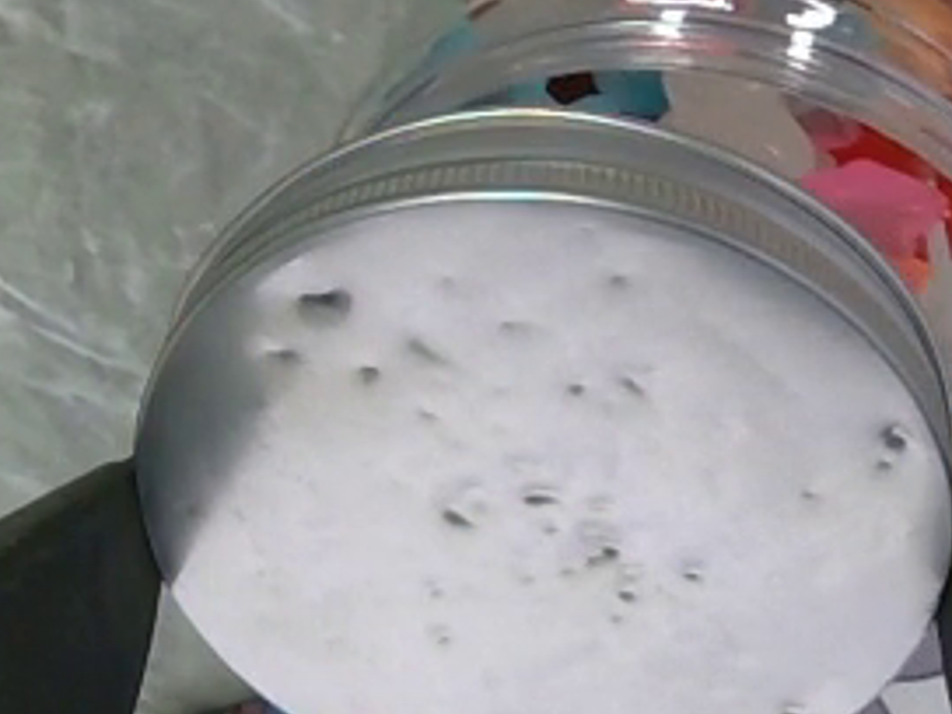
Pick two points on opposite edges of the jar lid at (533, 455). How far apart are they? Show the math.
Physical span ≈ 8.0 cm
Endpoints: (138, 455), (950, 455)
Apparent span = 950 - 138 = 812 px
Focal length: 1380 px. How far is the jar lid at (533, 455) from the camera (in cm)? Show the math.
Distance = focal length × physical span / apparent span = 1380 × 8.0 / 812 = 13.6 cm
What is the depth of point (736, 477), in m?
0.13
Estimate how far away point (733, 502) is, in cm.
13.2
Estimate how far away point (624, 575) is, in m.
0.14
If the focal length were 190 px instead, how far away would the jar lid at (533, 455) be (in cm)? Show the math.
Distance = focal length × physical span / apparent span = 190 × 8.0 / 812 = 1.9 cm
